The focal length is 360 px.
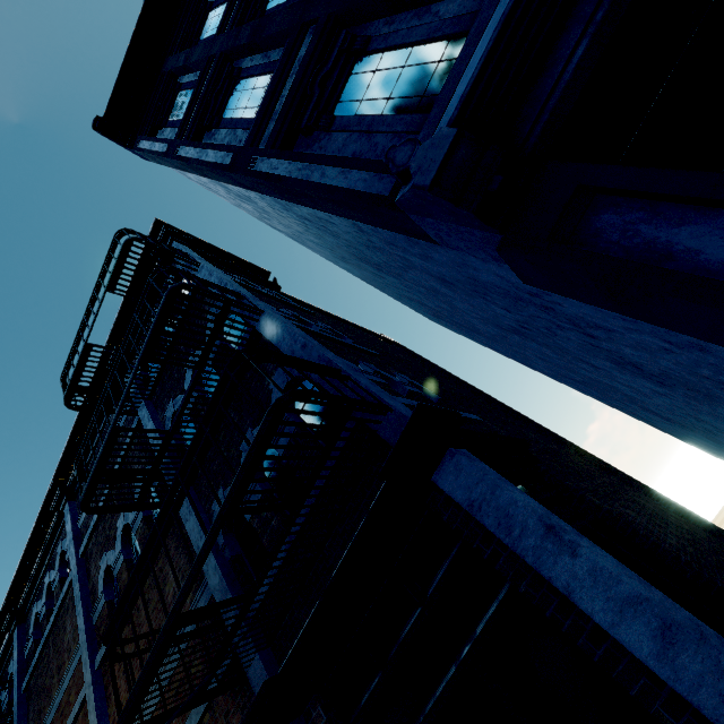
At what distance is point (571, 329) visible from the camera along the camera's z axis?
3.82 metres

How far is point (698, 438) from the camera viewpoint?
27.3ft

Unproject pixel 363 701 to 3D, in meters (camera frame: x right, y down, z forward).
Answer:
(0.02, 3.04, 3.24)

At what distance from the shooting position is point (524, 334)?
601 centimetres

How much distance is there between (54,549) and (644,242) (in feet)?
43.6

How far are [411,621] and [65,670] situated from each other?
8.72 m

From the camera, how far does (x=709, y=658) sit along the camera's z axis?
180 centimetres

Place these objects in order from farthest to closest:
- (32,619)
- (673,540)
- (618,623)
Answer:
(32,619)
(673,540)
(618,623)

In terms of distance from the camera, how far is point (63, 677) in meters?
7.23

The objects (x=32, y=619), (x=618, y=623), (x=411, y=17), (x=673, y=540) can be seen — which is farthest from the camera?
(x=32, y=619)

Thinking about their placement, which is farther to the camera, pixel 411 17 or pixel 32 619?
pixel 32 619

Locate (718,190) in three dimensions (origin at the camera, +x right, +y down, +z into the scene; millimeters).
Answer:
(1391, -668, 1411)

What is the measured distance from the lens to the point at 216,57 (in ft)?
18.8

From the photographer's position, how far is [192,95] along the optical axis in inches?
241

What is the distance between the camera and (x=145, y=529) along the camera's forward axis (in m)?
6.36

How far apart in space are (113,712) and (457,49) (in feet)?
31.8

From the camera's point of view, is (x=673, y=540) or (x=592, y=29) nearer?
(x=592, y=29)

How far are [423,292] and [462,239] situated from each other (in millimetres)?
5207

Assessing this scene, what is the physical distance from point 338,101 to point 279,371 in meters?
3.07

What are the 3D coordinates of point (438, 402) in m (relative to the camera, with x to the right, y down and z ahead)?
(1.33, 0.70, 6.30)

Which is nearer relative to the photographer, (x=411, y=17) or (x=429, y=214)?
(x=429, y=214)

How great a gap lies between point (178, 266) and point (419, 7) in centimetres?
667

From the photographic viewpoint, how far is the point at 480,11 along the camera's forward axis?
2545 mm
